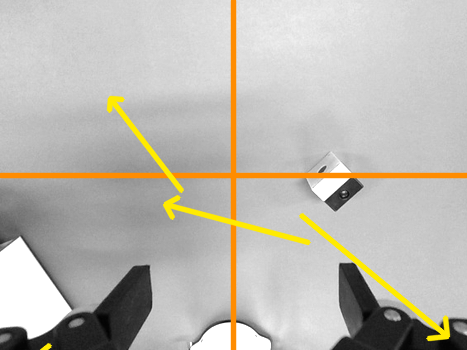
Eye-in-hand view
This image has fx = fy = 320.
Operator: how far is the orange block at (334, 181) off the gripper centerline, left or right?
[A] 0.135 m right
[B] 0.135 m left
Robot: A
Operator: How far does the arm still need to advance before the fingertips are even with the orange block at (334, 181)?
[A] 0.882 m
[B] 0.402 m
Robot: B
